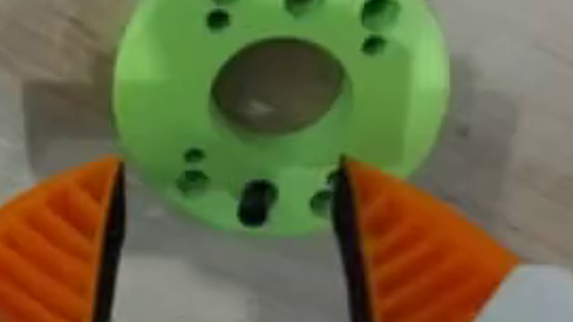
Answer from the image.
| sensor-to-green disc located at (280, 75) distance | 0.23 m |
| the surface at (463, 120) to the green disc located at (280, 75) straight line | 0.06 m |
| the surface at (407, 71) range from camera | 0.21 m |
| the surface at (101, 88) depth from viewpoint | 0.23 m |
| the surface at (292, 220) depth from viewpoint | 0.23 m |
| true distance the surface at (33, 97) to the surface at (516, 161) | 0.15 m |
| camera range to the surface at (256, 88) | 0.23 m |
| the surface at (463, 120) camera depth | 0.25 m |
